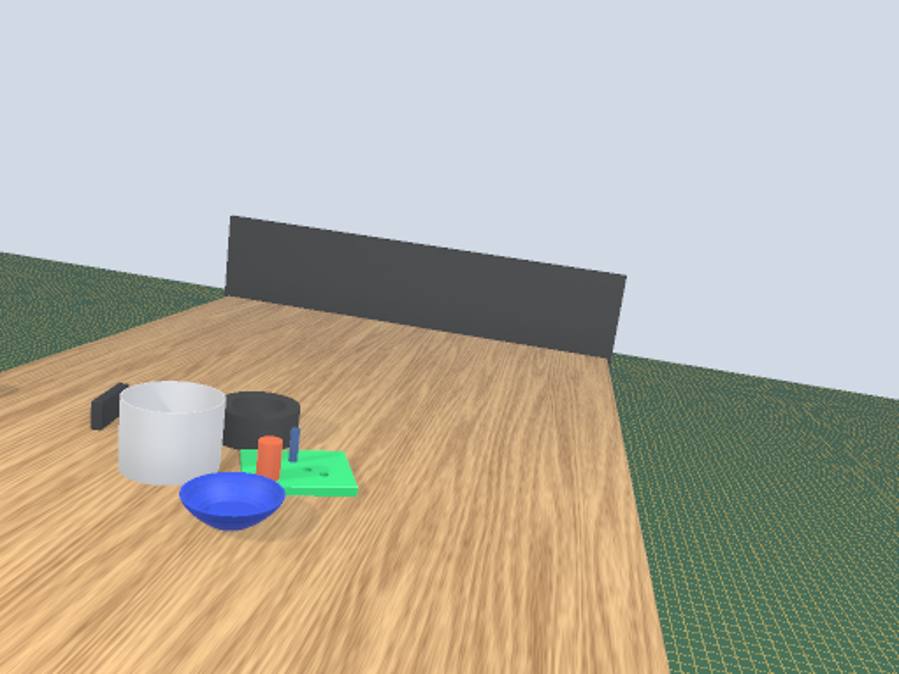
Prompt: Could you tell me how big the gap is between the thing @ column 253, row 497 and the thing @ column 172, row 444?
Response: approximately 0.047 metres

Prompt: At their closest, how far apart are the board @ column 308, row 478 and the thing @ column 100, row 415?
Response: approximately 0.195 metres

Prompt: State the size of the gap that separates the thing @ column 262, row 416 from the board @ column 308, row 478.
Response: approximately 0.018 metres

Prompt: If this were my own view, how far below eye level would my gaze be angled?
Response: approximately 13 degrees

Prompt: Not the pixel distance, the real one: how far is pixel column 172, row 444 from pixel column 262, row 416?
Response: approximately 0.156 metres

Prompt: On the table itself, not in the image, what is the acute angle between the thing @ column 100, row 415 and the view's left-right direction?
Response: approximately 90 degrees

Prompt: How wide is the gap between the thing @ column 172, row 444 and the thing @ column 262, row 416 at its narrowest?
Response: approximately 0.034 metres

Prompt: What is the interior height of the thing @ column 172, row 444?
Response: approximately 0.088 metres

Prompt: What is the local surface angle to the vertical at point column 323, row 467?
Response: approximately 90 degrees

